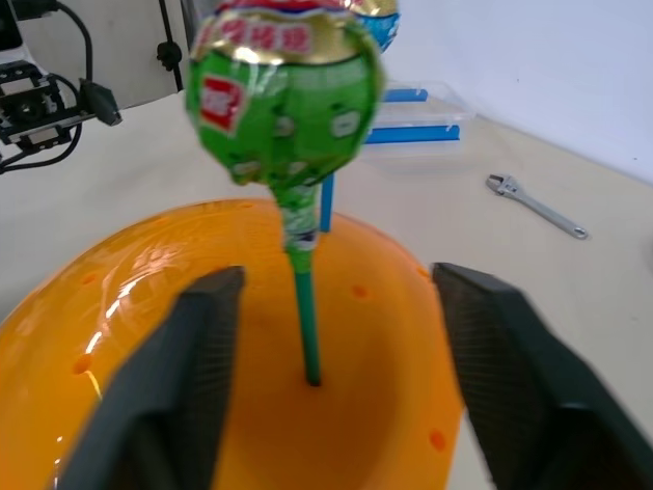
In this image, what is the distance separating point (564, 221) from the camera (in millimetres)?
409

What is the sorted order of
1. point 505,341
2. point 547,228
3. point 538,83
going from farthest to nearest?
point 538,83, point 547,228, point 505,341

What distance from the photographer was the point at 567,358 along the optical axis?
0.215 ft

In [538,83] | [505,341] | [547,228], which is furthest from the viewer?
[538,83]

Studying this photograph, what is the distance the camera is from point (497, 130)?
0.583 meters

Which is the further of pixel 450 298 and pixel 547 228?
pixel 547 228

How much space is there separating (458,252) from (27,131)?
0.356 m

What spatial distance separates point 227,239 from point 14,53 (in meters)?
0.236

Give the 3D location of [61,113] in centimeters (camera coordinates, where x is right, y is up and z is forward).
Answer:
(-19.3, 9.6, 29.3)

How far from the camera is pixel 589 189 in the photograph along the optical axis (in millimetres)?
468

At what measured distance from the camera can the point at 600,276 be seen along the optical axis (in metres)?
0.354

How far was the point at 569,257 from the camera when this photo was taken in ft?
1.225

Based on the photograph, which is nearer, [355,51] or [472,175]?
[355,51]

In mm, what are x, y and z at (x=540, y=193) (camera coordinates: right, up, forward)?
(240, 58, 460)

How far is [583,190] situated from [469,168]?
0.128 m

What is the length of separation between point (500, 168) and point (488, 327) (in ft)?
1.557

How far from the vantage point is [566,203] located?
0.443 meters

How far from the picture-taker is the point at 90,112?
1.005 feet

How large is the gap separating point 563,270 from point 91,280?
36.3cm

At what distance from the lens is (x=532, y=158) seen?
0.522 metres

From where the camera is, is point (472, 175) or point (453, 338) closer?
point (453, 338)

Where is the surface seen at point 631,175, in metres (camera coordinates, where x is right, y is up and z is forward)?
(0.371, 0.084, 0.495)

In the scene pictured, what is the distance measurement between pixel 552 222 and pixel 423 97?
0.326 m
